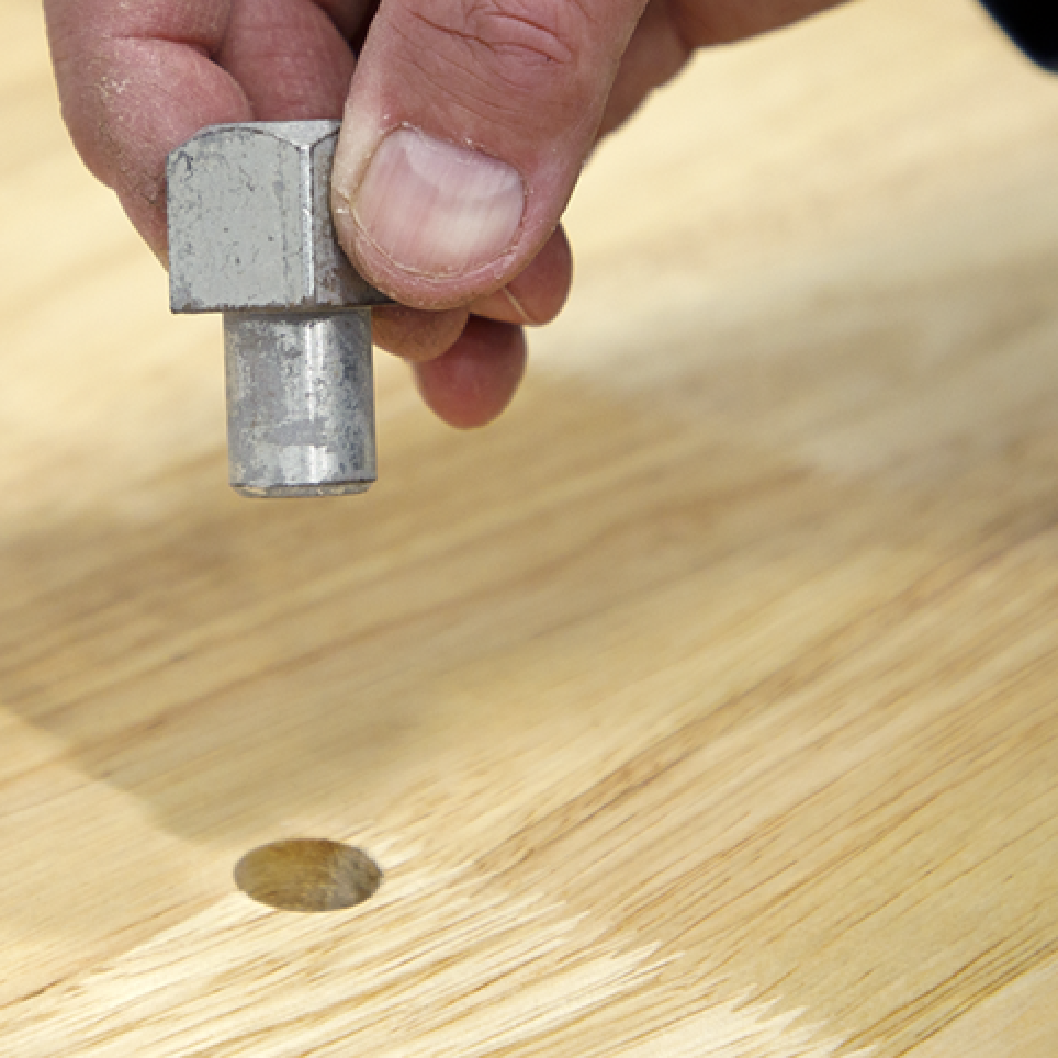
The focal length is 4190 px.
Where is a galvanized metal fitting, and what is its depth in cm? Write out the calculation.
Pixel: (277, 306)
Opposite edges: (233, 124), (323, 494)
Apparent size = √((323 - 233)² + (494 - 124)²) = 381 px
Physical size ≈ 4.9 cm
Distance from the camera = focal length × physical size / apparent size = 4190 × 4.9 / 381 = 53.9 cm
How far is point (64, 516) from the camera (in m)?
0.616
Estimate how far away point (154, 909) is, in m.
0.526
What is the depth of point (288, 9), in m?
0.612
